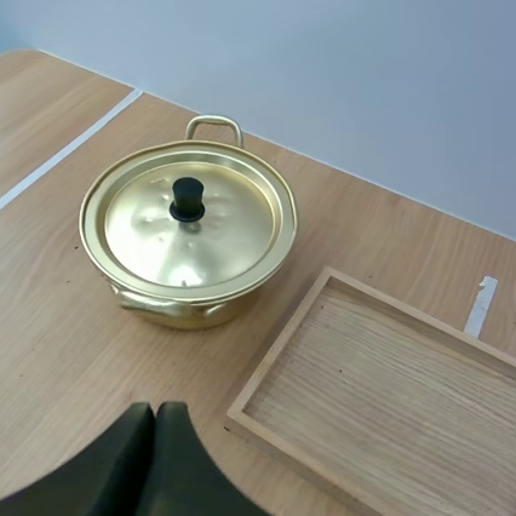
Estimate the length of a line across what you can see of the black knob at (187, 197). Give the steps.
Actual size ≈ 3.3 cm
Edge pixels: (187, 177), (187, 222)
Apparent size = 222 − 177 = 45 px
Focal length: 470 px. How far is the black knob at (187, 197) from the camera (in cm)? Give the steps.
Distance = focal length × actual size ÷ apparent size = 470 × 3.3 ÷ 45 = 34.5 cm
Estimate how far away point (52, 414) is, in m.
0.351
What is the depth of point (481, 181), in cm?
42.8
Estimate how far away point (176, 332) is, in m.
0.392
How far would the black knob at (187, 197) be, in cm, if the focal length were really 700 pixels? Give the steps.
Distance = focal length × actual size ÷ apparent size = 700 × 3.3 ÷ 45 = 51.3 cm
